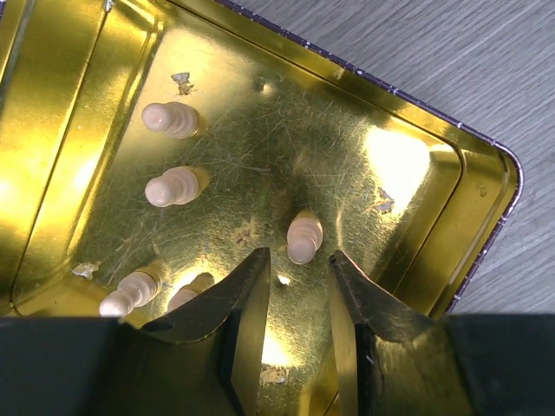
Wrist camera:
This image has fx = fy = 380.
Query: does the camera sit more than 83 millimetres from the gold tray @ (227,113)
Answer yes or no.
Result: Yes.
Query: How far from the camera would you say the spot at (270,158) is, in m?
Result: 0.167 metres.
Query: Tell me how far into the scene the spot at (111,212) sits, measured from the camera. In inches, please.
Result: The camera is 7.1 inches from the spot at (111,212).
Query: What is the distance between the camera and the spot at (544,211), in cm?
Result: Roughly 16.1 centimetres.
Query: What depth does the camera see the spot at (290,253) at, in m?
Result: Somewhere near 0.147 metres.
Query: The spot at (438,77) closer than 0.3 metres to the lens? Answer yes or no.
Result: Yes.
